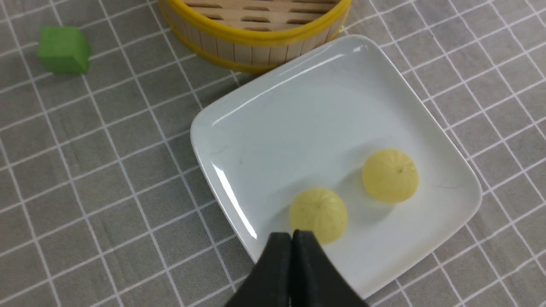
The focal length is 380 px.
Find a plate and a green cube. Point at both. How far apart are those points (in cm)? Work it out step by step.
Plate: at (287, 135), depth ≈ 40.9 cm
Green cube: at (63, 47), depth ≈ 38.7 cm
Difference in the image plane ≈ 24.1 cm
Depth difference = 40.9 − 38.7 = 2.2 cm
Total distance = √(difference in the image plane² + depth difference²) = √(24.1² + 2.2²) = 24.2 cm
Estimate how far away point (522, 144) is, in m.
0.438
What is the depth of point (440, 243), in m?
0.373
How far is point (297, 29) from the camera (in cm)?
37.4
